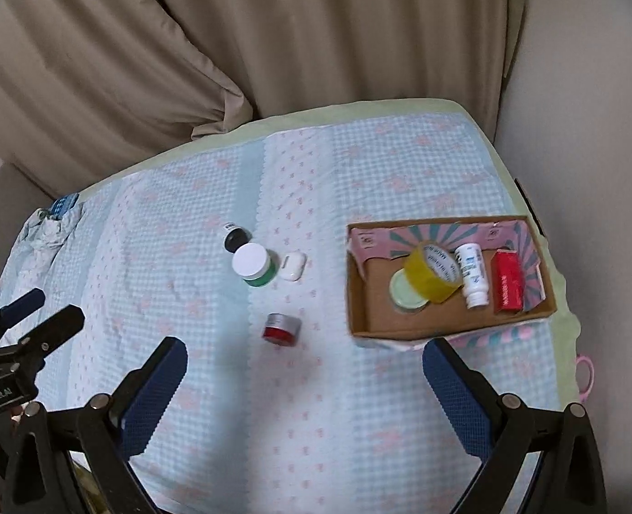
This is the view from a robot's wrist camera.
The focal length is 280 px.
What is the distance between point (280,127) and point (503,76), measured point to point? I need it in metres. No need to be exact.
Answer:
That's roughly 0.71 m.
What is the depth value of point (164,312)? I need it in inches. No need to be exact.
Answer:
Approximately 21 in.
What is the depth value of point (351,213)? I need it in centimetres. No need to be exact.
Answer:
Around 55 cm.
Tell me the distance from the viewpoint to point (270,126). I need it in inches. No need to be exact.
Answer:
Approximately 30 in.
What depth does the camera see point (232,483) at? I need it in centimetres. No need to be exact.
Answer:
About 34 cm from the camera.
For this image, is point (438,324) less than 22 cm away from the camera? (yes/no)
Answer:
no
